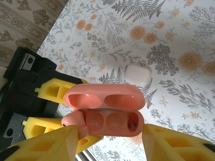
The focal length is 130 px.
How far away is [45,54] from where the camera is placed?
51.1cm

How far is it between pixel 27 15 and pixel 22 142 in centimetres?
60.9

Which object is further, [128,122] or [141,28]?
[141,28]

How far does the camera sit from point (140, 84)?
302 mm

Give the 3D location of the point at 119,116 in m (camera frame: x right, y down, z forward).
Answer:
(0.009, 0.029, 0.104)

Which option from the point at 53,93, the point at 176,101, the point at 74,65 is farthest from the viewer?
the point at 74,65

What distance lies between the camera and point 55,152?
5.8 cm

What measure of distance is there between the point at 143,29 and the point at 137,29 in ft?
0.06

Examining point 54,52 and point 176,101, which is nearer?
point 176,101

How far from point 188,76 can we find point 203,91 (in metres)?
0.04

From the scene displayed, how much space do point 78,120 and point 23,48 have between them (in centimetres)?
9.1

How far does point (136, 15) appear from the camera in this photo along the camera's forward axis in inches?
14.15

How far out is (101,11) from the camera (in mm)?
426

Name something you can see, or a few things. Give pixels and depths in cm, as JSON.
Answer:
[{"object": "open case", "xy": [107, 114], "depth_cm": 10.4}]

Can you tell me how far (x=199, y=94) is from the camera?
0.25 meters

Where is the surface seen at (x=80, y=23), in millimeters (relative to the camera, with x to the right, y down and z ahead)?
(-100, -200, 460)

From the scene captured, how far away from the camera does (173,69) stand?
0.28 m

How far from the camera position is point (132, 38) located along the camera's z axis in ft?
1.15
